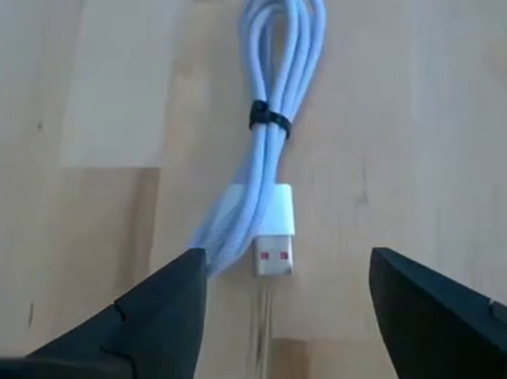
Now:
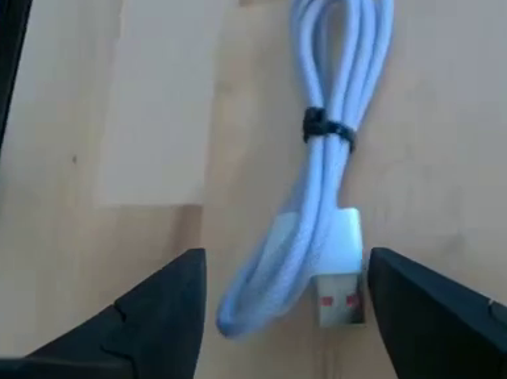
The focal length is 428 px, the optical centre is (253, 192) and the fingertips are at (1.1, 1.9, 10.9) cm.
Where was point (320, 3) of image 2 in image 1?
[267, 13]
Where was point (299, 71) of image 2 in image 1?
[248, 69]
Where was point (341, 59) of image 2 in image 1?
[282, 63]
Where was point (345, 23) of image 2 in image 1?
[287, 33]
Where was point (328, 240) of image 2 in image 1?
[268, 208]
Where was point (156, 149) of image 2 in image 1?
[117, 119]
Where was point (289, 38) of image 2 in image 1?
[238, 38]
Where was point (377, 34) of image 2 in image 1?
[311, 45]
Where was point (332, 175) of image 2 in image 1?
[272, 156]
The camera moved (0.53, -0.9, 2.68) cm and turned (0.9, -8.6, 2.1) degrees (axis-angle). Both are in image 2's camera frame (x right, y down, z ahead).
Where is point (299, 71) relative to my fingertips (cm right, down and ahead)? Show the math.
In image 1: (248, 69)
Lens distortion: small
Without the rotation = (248, 69) rotated by (-0.9, 8.6, -2.1) degrees = (308, 74)
Disparity in x = 308 − 299 = 9 px, too small to triangulate
Depth by eye ≈ 12.2 cm
Right of the camera = (x − centre x) × depth ÷ focal length = (299 − 253) × 12.2 ÷ 428 = 1.3 cm
Down from the camera = (y − centre y) × depth ÷ focal length = (71 − 192) × 12.2 ÷ 428 = -3.4 cm
Offset = (right, down, depth) − fingertips = (1.3, -3.4, 12.2) − (1.1, 1.9, 10.9) = (0.2, -5.3, 1.3) cm
Would the fingertips close on that exact spot? no
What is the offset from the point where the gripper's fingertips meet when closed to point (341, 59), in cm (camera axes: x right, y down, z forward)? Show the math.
In image 1: (282, 63)
Lens distortion: small
Without the rotation = (282, 63) rotated by (-0.9, 8.6, -2.1) degrees = (343, 66)
Disparity in y = 66 − 59 = 7 px, too small to triangulate
Depth by eye ≈ 11.8 cm
Right of the camera = (x − centre x) × depth ÷ focal length = (341 − 253) × 11.8 ÷ 428 = 2.4 cm
Down from the camera = (y − centre y) × depth ÷ focal length = (59 − 192) × 11.8 ÷ 428 = -3.7 cm
Offset = (right, down, depth) − fingertips = (2.4, -3.7, 11.8) − (1.1, 1.9, 10.9) = (1.3, -5.6, 0.9) cm
Would the fingertips close on that exact spot? no
